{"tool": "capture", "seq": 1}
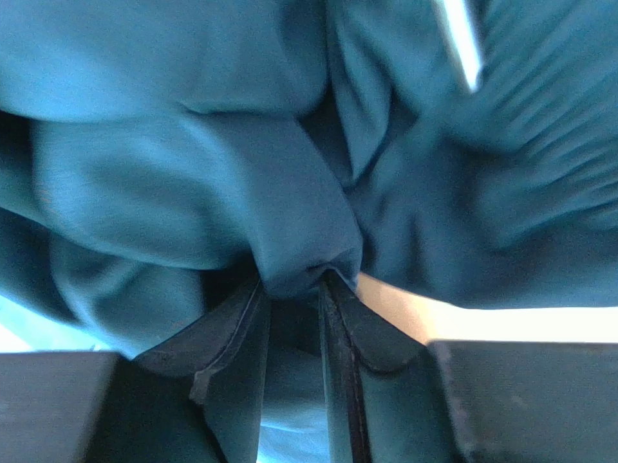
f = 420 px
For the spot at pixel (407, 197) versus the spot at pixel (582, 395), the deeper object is the spot at pixel (407, 197).
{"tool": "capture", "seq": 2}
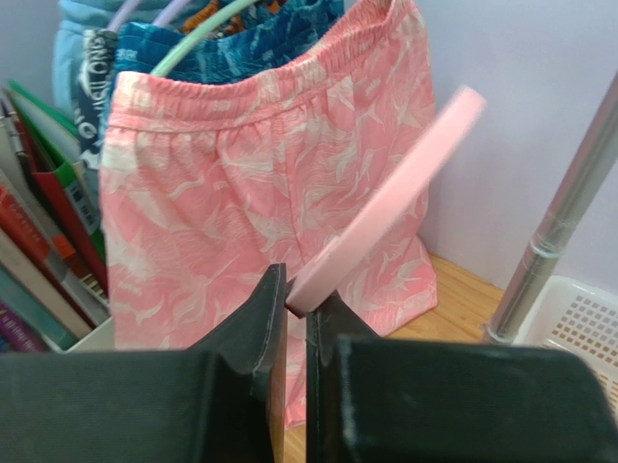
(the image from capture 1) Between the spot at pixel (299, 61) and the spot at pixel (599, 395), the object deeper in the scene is the spot at pixel (299, 61).
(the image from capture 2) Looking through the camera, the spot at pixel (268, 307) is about 10.4 centimeters away.
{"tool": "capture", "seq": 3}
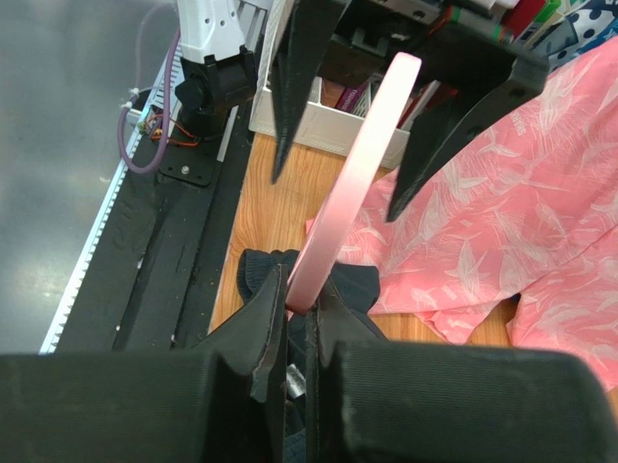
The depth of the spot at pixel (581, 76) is 36.0 centimeters.
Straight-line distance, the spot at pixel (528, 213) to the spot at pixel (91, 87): 60.9 centimeters.
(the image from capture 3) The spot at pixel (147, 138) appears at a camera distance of 56.7 centimeters.
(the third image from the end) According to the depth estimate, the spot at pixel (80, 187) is 11.9 centimeters from the camera.
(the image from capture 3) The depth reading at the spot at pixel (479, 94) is 22.7 centimeters.
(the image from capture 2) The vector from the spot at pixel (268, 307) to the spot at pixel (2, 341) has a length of 55.3 centimeters.
